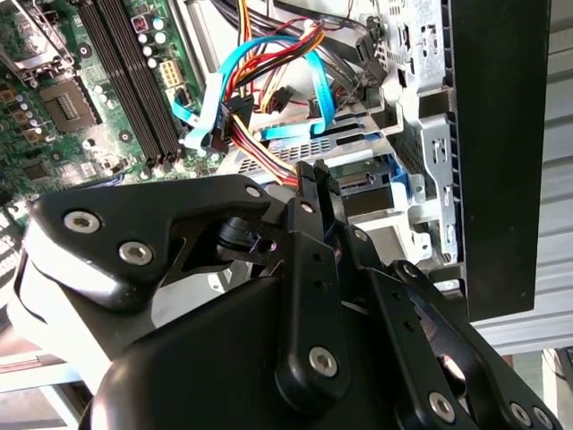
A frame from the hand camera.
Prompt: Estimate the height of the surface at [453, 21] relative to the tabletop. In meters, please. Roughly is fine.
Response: ~0.17 m

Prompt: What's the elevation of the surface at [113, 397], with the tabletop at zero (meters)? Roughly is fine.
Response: ~0.29 m

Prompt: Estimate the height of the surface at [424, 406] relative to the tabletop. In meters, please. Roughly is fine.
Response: ~0.28 m

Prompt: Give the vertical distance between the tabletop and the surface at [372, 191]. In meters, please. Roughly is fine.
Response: ~0.15 m

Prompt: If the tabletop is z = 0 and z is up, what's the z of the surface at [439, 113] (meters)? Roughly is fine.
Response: ~0.16 m

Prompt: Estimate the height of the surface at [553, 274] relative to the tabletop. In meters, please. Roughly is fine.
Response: ~0.00 m

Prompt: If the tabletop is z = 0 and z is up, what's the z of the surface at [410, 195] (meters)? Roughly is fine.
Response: ~0.15 m

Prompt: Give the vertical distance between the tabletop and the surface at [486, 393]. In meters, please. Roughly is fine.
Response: ~0.26 m

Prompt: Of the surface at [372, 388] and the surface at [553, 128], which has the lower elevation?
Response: The surface at [553, 128]

